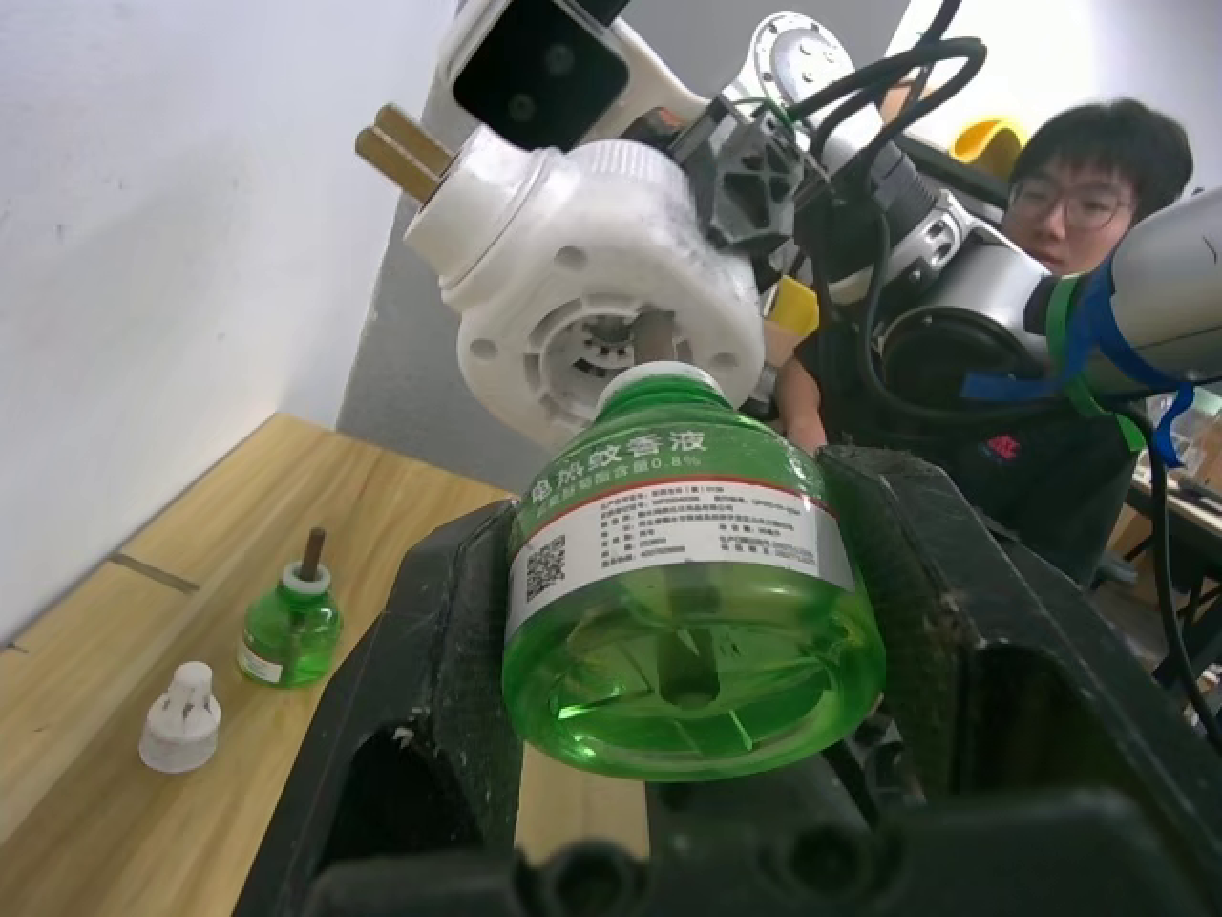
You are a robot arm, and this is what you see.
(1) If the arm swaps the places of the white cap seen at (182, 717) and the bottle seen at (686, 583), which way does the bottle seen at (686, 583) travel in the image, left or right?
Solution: Left
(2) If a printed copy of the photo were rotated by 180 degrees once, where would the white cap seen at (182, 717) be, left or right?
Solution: Right
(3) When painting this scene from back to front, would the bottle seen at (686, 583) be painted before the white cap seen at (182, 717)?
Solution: No
